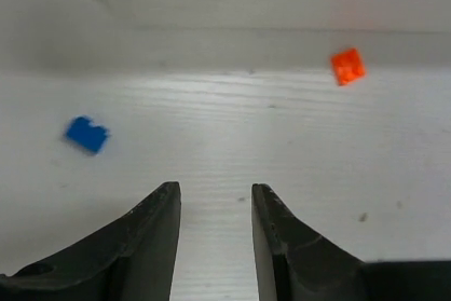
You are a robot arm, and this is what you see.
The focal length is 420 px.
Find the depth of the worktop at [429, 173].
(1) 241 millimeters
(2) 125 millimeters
(1) 241 millimeters

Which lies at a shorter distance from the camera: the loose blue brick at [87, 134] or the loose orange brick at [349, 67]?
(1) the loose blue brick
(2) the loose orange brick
(1) the loose blue brick

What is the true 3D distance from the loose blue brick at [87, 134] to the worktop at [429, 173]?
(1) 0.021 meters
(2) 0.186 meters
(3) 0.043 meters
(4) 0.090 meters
(2) 0.186 meters

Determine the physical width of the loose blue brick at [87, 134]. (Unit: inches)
0.6 inches

